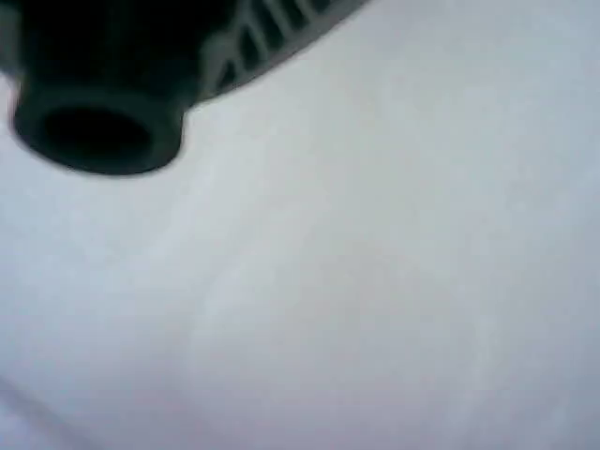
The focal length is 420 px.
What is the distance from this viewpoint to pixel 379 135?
19.0 cm

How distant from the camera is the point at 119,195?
0.200 metres

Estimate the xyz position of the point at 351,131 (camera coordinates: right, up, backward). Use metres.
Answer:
(0.018, 0.042, -0.190)

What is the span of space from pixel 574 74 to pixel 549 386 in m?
0.160

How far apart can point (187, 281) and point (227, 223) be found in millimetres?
37

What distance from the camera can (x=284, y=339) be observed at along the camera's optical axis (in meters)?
0.222

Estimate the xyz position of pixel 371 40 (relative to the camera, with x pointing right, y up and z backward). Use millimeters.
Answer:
(26, 78, -178)

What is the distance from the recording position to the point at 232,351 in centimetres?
22.5

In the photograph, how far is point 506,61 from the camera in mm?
180

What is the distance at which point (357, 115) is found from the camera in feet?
0.616

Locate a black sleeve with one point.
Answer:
(95, 123)

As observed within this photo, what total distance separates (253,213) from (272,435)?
0.429 feet

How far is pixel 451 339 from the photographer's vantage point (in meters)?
0.221

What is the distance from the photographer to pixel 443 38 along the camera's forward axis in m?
0.178

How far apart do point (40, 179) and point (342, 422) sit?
0.652 ft
